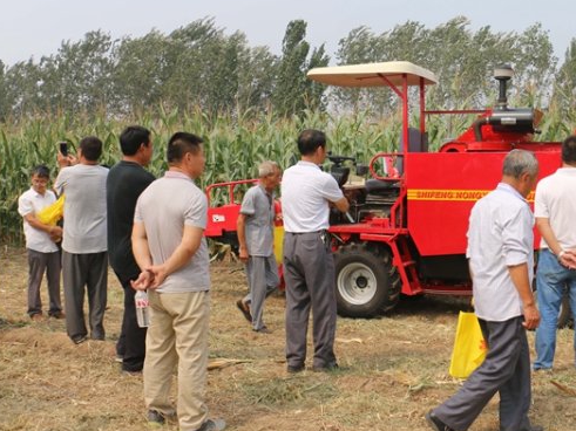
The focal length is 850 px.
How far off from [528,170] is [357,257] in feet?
13.7

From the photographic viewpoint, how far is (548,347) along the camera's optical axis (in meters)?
6.04

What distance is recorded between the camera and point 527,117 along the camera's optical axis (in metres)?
7.93

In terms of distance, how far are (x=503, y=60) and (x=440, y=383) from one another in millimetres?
22550

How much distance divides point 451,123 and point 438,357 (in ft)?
18.2

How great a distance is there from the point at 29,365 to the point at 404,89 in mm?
4398

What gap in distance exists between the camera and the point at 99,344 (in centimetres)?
697

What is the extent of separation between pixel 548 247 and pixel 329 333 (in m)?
1.69

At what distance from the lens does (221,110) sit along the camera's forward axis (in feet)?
45.0

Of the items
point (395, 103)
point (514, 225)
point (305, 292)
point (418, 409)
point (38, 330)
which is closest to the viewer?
point (514, 225)

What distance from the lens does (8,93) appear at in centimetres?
5644

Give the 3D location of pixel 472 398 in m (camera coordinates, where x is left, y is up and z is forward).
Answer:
(-0.98, -0.97, 4.48)

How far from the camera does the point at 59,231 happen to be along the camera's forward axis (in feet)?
26.6

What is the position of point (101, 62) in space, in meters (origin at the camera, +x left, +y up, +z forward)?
(11.53, 9.47, 53.52)

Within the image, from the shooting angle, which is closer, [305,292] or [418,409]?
[418,409]

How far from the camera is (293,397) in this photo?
560 centimetres

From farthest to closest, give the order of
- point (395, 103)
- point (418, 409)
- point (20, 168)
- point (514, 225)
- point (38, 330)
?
1. point (20, 168)
2. point (395, 103)
3. point (38, 330)
4. point (418, 409)
5. point (514, 225)

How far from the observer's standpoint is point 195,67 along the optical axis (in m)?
44.7

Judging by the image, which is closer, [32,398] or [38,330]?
[32,398]

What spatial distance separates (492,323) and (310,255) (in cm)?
180

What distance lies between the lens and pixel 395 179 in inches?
350

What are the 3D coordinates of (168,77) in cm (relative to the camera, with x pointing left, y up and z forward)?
(652, 752, 4707)

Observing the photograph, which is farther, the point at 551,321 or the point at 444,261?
the point at 444,261
